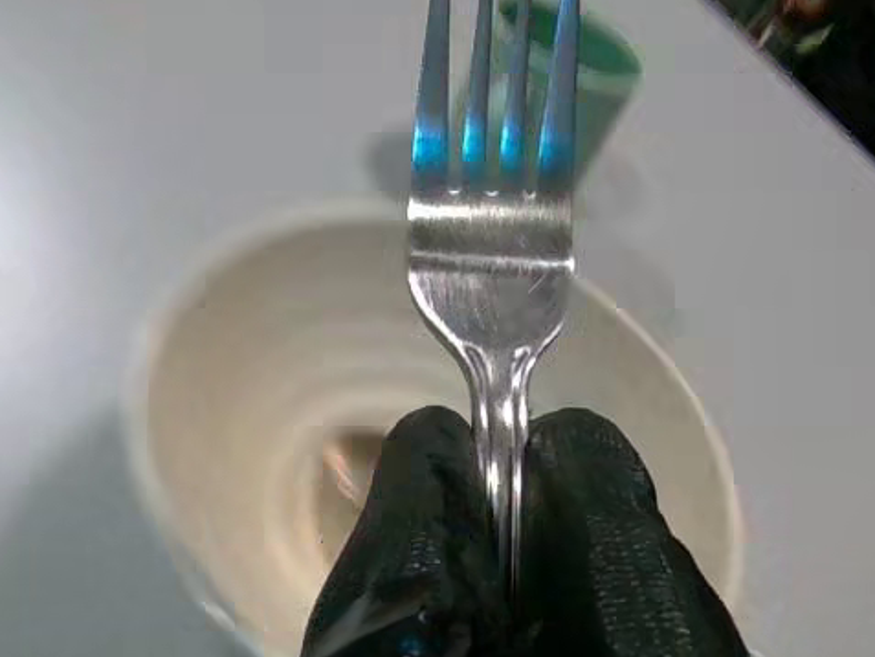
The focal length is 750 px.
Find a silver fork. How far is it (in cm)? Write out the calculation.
Position in the image: (490, 263)
Endpoints: (408, 275), (571, 279)
Size in the image = √((571 - 408)² + (279 - 275)²) = 163 px
Real size ≈ 2.5 cm
Distance from the camera = focal length × real size / size in the image = 750 × 2.5 / 163 = 11.5 cm
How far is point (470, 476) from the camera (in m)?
0.080
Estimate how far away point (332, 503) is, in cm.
22.6
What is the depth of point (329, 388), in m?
0.233
